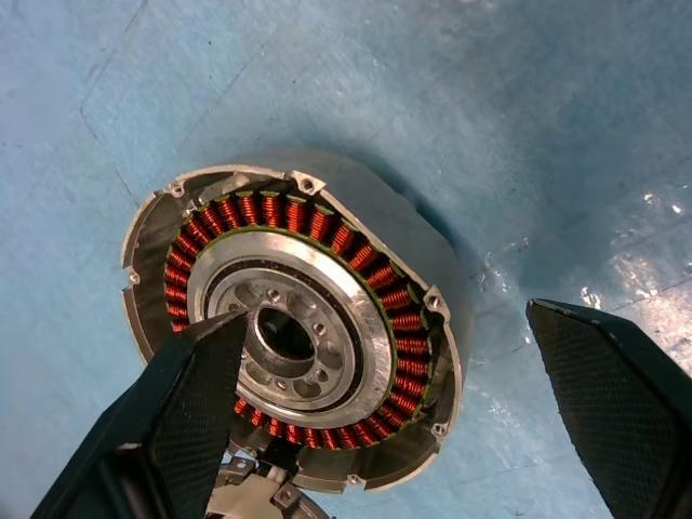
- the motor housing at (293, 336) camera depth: 5 in.
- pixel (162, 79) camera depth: 5 in.
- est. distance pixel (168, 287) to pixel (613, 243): 5 in.
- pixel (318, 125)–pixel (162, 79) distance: 2 in.
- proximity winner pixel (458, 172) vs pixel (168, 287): Pixel (458, 172).
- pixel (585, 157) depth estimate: 4 in.
